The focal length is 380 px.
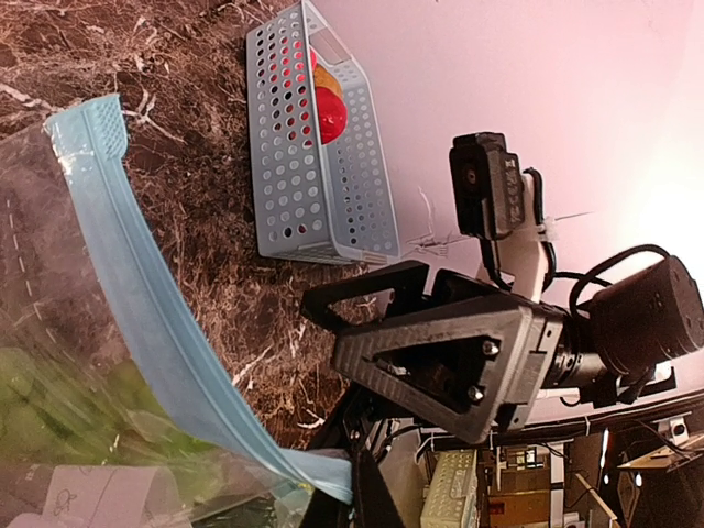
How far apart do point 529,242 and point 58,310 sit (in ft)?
0.824

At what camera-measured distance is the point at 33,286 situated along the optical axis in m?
0.150

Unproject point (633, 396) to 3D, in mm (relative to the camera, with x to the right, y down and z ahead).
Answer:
(218, 98, 212)

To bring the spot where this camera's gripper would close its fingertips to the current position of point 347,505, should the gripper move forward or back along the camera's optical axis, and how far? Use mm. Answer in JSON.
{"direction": "back", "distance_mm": 25}

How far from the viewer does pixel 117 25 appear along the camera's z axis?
0.690 feet

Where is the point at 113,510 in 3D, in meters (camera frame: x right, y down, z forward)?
(-0.131, 0.141, 0.157)

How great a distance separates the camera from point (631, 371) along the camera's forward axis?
16.5cm

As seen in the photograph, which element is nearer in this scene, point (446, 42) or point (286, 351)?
point (286, 351)

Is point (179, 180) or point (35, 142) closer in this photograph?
point (35, 142)

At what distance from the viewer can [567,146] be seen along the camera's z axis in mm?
530

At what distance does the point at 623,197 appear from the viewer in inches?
20.09

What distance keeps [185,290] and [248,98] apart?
225mm

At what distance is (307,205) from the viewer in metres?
0.321

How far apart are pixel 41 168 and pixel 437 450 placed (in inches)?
31.76

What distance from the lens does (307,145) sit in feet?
1.066

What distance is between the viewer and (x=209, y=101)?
309 millimetres

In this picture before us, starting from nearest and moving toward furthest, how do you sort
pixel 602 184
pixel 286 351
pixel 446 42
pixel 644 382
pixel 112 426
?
pixel 112 426 < pixel 644 382 < pixel 286 351 < pixel 602 184 < pixel 446 42

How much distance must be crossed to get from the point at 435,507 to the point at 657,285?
643 millimetres

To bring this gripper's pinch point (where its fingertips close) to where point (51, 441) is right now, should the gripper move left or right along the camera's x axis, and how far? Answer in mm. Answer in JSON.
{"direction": "left", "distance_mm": 153}

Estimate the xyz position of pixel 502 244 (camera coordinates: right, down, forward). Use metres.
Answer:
(0.084, -0.011, 0.185)

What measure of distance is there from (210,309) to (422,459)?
0.646m

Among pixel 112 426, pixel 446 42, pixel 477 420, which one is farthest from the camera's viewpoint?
pixel 446 42

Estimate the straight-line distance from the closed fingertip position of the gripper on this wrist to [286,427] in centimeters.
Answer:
26.8

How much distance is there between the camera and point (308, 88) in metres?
0.326

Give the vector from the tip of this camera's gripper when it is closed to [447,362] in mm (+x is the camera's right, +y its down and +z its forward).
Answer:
(46, -9, 75)

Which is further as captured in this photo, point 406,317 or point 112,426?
point 112,426

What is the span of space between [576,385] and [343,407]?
0.967 ft
